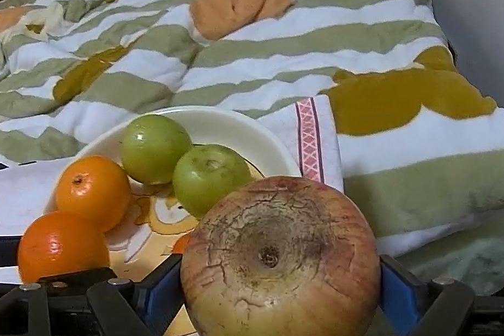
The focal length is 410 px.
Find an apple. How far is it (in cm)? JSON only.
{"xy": [281, 274], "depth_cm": 10.9}
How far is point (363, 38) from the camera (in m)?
0.703
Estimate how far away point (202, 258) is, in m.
0.117
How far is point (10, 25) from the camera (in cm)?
93.1
